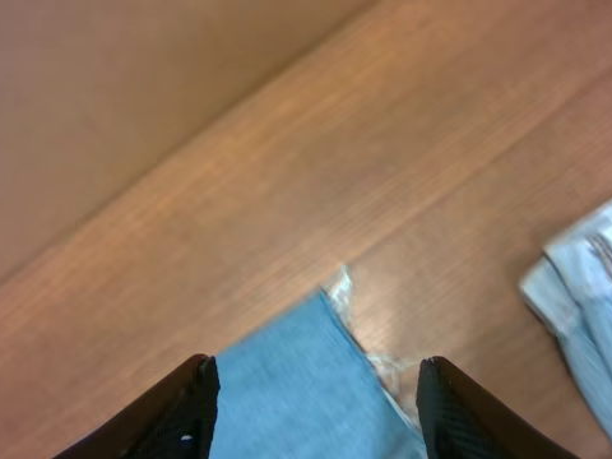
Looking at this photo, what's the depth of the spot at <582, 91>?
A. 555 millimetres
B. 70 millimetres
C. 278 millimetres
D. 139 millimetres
C
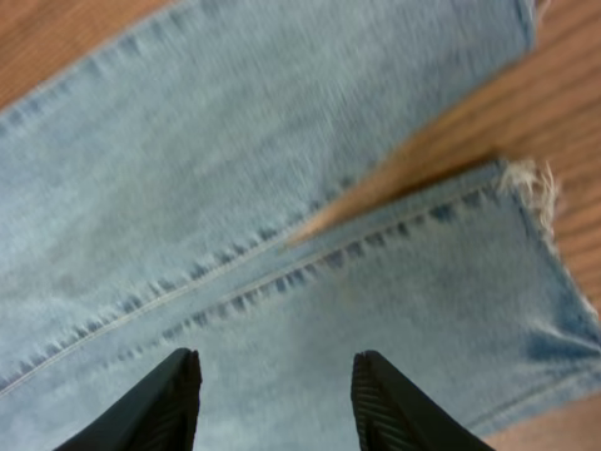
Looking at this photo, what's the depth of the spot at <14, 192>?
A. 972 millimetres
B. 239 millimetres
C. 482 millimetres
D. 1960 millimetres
B
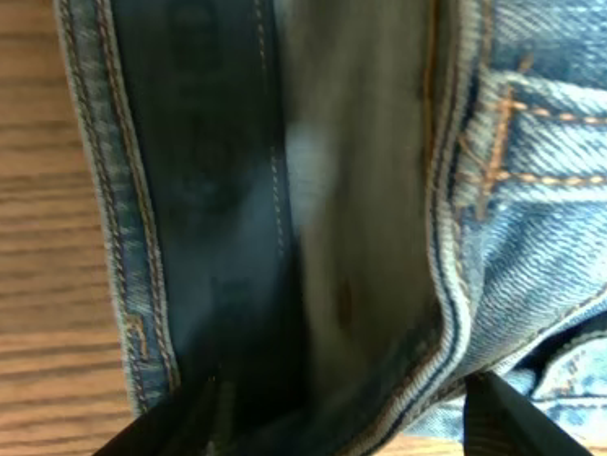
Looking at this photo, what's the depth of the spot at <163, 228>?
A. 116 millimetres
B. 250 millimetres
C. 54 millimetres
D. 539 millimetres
A
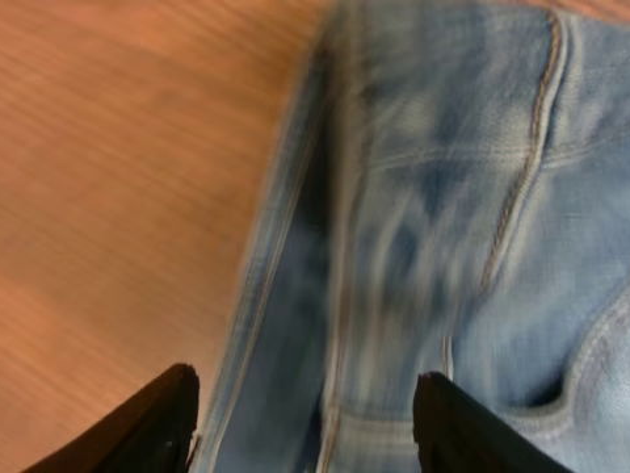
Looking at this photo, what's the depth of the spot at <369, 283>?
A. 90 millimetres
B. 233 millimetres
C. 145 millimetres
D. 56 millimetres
C
